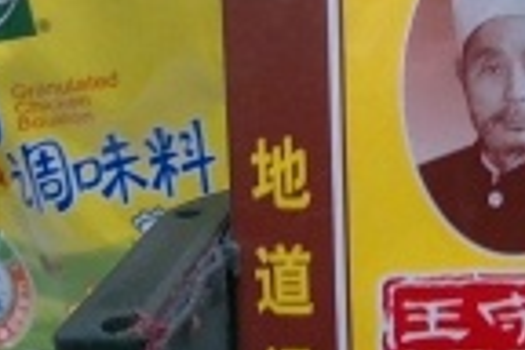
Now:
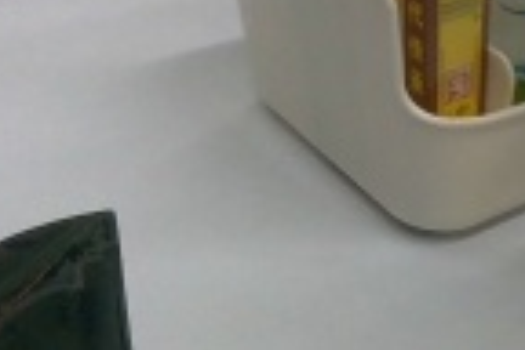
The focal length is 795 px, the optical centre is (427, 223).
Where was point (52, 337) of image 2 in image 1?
on the gripper
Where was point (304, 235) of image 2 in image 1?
out of view
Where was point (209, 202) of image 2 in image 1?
out of view
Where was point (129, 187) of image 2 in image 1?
out of view
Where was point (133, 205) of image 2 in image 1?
out of view
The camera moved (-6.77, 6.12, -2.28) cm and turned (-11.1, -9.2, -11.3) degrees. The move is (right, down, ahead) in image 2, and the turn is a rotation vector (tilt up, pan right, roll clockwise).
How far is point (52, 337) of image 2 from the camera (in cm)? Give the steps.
Match in image 1: it moves with the camera, so can't triangulate
Depth by eye ≈ 7.3 cm
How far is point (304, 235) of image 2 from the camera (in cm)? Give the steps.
Match in image 1: out of view, so can't triangulate
Depth by eye ≈ 26.5 cm
